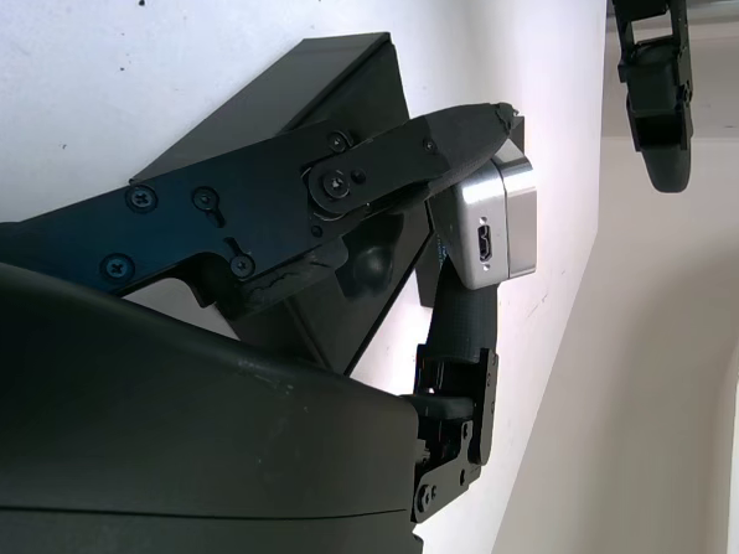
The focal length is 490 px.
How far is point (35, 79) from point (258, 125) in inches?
2.13

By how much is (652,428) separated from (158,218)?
94.8 cm

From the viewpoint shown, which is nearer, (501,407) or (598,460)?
(501,407)

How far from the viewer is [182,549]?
58 mm

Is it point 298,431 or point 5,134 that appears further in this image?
point 5,134

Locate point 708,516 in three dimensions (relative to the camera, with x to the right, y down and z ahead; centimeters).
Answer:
(52.5, 37.1, 73.0)

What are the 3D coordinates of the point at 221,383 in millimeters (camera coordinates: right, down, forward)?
(-19, 14, 62)

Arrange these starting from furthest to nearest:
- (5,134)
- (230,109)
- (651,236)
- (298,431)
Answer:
(651,236) → (230,109) → (5,134) → (298,431)

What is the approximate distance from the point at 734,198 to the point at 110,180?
1217 millimetres

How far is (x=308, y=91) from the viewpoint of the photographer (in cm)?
15.0

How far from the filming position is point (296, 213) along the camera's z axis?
0.09 metres

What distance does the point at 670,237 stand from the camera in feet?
3.28

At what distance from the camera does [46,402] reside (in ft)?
0.16

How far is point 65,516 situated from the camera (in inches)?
1.92

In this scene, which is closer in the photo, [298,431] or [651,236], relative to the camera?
[298,431]

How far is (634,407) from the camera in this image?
0.84 meters

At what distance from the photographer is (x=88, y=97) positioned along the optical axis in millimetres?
132

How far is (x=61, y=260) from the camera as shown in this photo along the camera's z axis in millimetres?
67

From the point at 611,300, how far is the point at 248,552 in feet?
3.36

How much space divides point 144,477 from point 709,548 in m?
0.92

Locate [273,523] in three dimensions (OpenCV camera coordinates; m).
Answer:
(-0.014, 0.035, 0.068)

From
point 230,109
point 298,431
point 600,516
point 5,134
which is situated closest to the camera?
point 298,431

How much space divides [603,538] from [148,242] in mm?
860
